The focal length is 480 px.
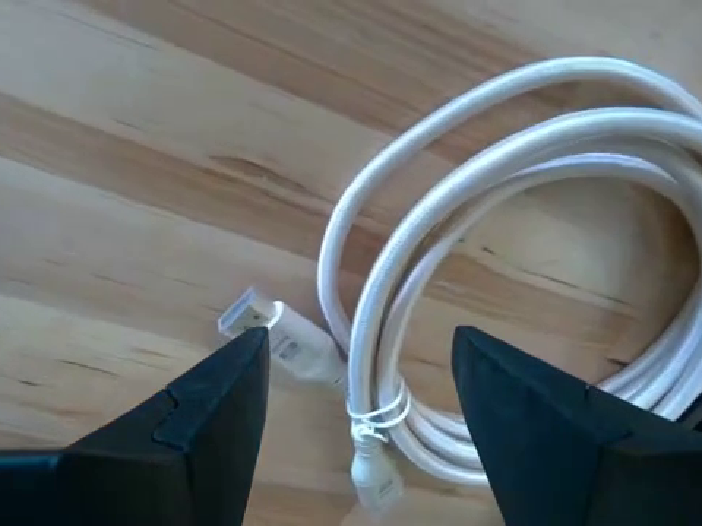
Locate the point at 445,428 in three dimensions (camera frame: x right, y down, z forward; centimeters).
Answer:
(3.9, 6.9, 19.9)

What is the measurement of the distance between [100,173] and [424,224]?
97 millimetres

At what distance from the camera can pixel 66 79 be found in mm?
118

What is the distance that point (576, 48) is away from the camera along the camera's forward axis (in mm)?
140

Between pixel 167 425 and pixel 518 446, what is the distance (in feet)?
0.18

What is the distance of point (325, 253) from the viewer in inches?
6.02

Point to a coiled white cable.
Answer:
(549, 249)

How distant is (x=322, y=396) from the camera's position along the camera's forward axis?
0.18m

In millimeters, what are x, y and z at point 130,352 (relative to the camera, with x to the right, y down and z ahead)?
(-76, 31, 160)

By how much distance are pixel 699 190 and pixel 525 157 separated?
6.6 cm

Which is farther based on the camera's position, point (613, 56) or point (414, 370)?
point (414, 370)

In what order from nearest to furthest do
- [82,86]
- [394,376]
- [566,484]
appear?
1. [566,484]
2. [82,86]
3. [394,376]

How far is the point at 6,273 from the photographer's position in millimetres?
139

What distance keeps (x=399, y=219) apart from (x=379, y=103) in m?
0.04

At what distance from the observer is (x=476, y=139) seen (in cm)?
14.8

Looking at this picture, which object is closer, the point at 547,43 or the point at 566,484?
the point at 566,484

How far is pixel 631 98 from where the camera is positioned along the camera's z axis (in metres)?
0.15

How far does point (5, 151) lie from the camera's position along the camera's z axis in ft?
0.40
